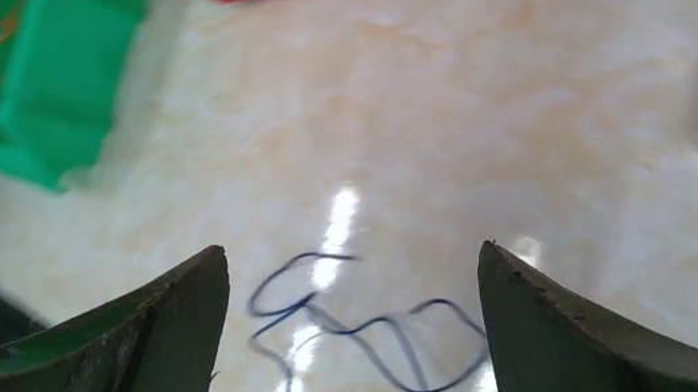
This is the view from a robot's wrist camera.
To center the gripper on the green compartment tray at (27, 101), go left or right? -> left
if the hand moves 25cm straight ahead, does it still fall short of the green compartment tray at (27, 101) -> no
